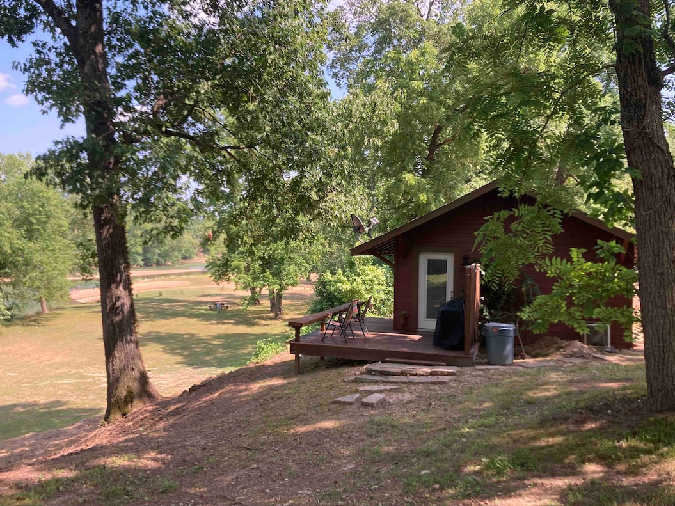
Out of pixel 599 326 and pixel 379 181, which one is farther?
pixel 379 181

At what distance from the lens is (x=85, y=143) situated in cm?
817

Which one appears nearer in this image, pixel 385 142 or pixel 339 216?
pixel 339 216

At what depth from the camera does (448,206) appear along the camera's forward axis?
38.8ft

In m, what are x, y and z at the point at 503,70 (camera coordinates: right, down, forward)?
(2.00, -2.21, 6.27)

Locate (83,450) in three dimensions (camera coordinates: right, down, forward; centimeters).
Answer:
(-418, 324, 825)

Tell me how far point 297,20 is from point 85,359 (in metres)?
19.3

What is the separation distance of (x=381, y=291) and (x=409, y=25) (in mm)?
17127

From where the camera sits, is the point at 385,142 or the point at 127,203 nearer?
the point at 127,203

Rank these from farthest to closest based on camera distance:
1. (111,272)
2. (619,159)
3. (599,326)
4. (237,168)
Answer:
(237,168), (111,272), (599,326), (619,159)

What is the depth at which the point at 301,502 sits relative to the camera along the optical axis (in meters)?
4.79

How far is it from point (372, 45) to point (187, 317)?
22776 millimetres

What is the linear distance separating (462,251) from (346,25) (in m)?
6.24

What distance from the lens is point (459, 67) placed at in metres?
6.30

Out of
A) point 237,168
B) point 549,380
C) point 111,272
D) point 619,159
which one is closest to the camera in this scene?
point 619,159

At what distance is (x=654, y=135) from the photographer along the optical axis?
4897 millimetres

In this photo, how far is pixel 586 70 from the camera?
18.4 feet

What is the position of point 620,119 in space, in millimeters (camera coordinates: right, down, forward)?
(2763, -1303, 5076)

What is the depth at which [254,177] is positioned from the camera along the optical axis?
40.4 ft

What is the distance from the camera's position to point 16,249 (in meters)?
31.7

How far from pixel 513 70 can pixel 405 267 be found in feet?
24.9

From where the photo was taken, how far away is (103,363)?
74.1 ft

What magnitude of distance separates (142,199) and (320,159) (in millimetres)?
4284
